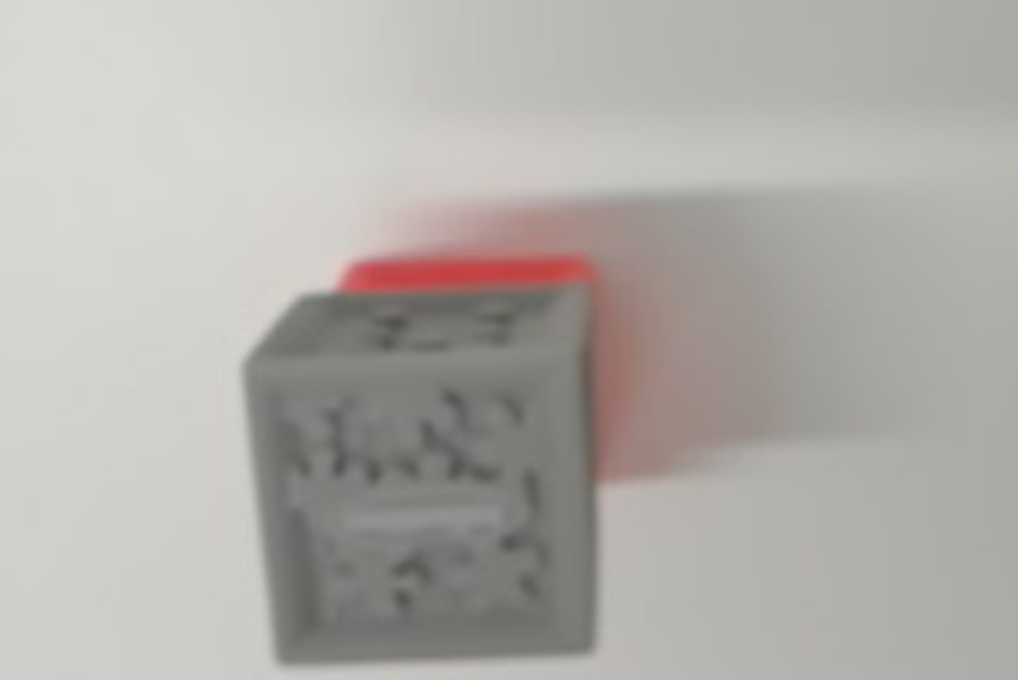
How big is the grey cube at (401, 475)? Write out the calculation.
True span ≈ 5.5 cm
Opposite edges: (256, 480), (591, 470)
Span in the image = √((591 − 256)² + (480 − 470)²) = 335 px
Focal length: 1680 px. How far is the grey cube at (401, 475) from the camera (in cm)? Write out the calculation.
Depth = focal length × true span ÷ span in the image = 1680 × 5.5 ÷ 335 = 27.6 cm
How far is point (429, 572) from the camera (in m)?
0.28
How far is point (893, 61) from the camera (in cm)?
36.0
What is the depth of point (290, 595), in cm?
27.8
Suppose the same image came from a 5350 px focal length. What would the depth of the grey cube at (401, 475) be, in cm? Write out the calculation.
Depth = focal length × true span ÷ span in the image = 5350 × 5.5 ÷ 335 = 87.8 cm
